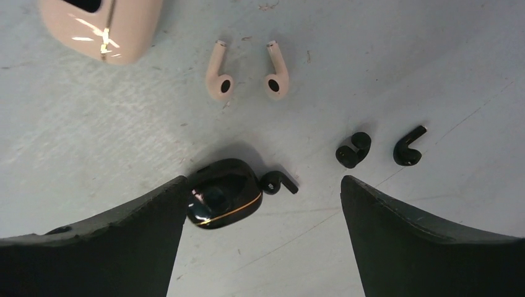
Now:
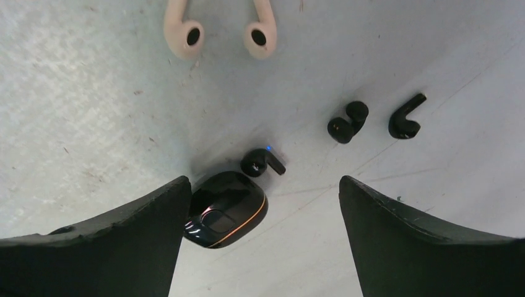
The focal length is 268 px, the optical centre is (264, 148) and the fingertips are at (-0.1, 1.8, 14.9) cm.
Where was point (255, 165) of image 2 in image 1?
[271, 185]
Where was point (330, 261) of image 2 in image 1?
[348, 281]
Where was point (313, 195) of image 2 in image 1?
[327, 214]
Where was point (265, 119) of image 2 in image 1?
[282, 146]
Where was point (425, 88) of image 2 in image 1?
[425, 121]
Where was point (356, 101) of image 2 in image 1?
[360, 132]
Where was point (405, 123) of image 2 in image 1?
[407, 151]
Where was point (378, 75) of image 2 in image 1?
[379, 111]
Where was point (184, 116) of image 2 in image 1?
[216, 142]
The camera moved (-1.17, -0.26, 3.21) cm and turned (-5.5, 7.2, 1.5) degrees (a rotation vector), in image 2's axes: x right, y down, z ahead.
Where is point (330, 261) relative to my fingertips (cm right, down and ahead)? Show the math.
Match in image 1: (348, 281)
Lens distortion: small
With the camera's turn undone = (348, 281) rotated by (5.5, -7.2, -1.5) degrees = (312, 245)
Disparity in x = 312 - 330 = -18 px
Pixels from centre = 312 - 264 = 48 px
Depth = (focal length × move right - pixels from centre × move ahead) / disparity = (268 × (-1.17) - 48 × 3.21) / (-18) = (-313.56 - 154.08) / (-18) = -467.64 / (-18) = 26.0 cm
Right of the camera = (x - centre x) × depth / focal length = (330 - 264) × 26.0 / 268 = 6.4 cm
Down from the camera = (y - centre y) × depth / focal length = (261 - 148) × 26.0 / 268 = 11.0 cm
Offset = (right, down, depth) - fingertips = (6.4, 11.0, 26.0) - (-0.1, 1.8, 14.9) = (6.5, 9.2, 11.1) cm
Is that point where the fingertips would close? no
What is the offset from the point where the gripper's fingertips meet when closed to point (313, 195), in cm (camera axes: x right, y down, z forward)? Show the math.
Match in image 1: (327, 214)
Lens distortion: small
With the camera's turn undone = (327, 214) rotated by (5.5, -7.2, -1.5) degrees = (293, 185)
Disparity in x = 293 - 313 = -20 px
Pixels from centre = 293 - 264 = 29 px
Depth = (focal length × move right - pixels from centre × move ahead) / disparity = (268 × (-1.17) - 29 × 3.21) / (-20) = (-313.56 - 93.09) / (-20) = -406.65 / (-20) = 20.3 cm
Right of the camera = (x - centre x) × depth / focal length = (313 - 264) × 20.3 / 268 = 3.7 cm
Down from the camera = (y - centre y) × depth / focal length = (195 - 148) × 20.3 / 268 = 3.6 cm
Offset = (right, down, depth) - fingertips = (3.7, 3.6, 20.3) - (-0.1, 1.8, 14.9) = (3.8, 1.8, 5.4) cm
Is that point where the fingertips would close? no
